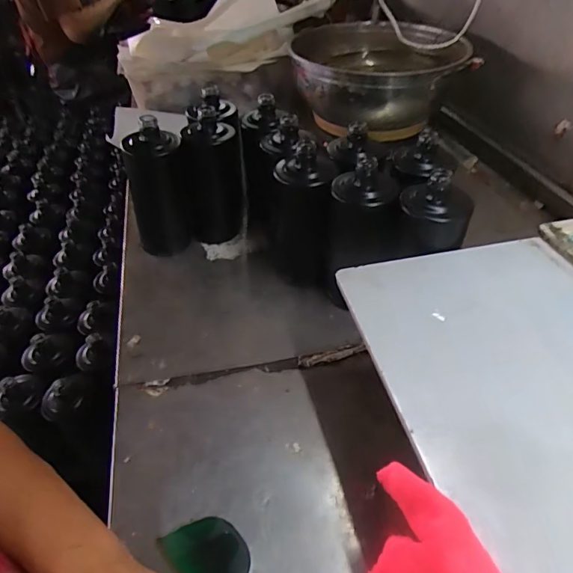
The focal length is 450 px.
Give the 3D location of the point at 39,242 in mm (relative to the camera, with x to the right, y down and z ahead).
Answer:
(-545, -96, 994)

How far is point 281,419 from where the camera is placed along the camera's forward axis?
1.563 feet

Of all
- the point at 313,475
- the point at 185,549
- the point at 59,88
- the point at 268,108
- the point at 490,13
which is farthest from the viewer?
the point at 59,88

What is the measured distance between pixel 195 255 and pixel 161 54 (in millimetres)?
527

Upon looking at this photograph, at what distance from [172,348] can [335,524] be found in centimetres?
27.7

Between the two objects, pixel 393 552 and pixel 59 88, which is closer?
pixel 393 552

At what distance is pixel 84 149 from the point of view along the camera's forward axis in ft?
4.271

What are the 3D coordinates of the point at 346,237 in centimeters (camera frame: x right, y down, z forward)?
(8.0, -6.5, 59.9)

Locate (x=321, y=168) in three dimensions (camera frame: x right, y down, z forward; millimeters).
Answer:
(42, -143, 547)

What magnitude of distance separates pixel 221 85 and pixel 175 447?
2.583ft

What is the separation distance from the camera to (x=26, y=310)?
82.4 centimetres

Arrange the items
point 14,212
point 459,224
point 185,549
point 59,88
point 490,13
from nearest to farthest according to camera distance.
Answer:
point 185,549 < point 459,224 < point 490,13 < point 14,212 < point 59,88

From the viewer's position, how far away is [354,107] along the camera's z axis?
2.556ft

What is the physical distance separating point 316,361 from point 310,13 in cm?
74.1

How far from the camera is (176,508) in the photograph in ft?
1.331

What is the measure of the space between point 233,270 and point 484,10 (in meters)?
0.621

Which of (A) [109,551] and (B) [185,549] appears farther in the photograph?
(B) [185,549]

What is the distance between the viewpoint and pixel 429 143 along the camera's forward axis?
54.2 centimetres

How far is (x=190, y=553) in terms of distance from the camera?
1.216ft

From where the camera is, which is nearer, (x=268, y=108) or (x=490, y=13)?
(x=268, y=108)

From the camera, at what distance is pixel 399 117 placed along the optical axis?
0.808 metres

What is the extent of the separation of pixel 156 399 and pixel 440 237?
35.6 cm

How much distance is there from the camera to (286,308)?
1.993 feet
